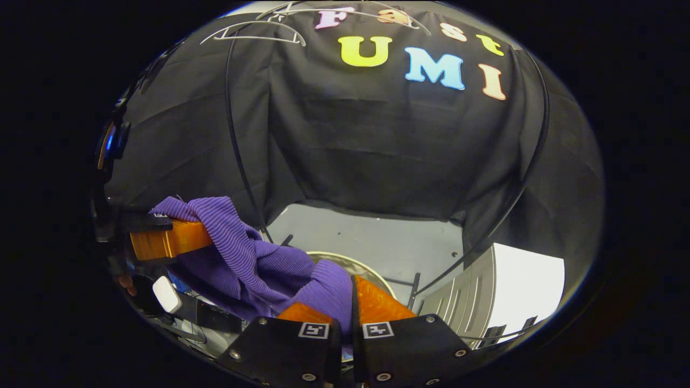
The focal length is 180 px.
The additional distance from the camera to the surface at (290, 199), beyond the surface at (335, 241), is 0.22 m.
The additional distance from the camera to the surface at (321, 185), beyond the surface at (250, 147), is 0.23 m.
The additional distance from the camera to the surface at (389, 221), beyond the surface at (430, 249), is 0.19 m.
The surface at (376, 178) sits 1.06 m from the camera.
From the surface at (250, 147) to the surface at (430, 249) it is 1.42 m.
